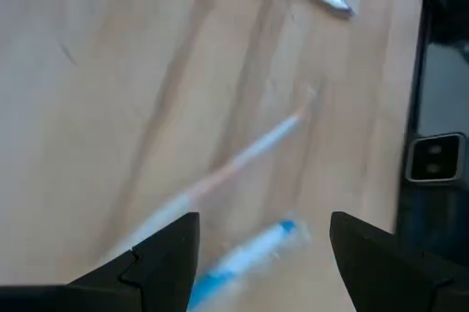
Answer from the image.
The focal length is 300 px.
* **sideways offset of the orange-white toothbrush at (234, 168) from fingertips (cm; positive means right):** -1.2
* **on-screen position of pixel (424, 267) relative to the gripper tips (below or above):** below
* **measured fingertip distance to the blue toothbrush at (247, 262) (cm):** 9.8
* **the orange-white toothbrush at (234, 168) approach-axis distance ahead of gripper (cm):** 9.7
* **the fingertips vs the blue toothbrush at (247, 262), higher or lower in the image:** higher
